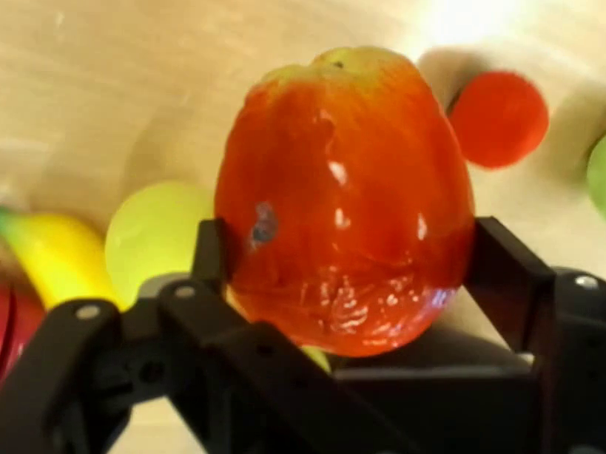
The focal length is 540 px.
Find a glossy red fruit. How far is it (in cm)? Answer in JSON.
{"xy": [344, 208], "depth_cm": 12.6}
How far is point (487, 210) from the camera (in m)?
0.296
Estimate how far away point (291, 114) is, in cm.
13.3
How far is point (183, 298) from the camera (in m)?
0.112
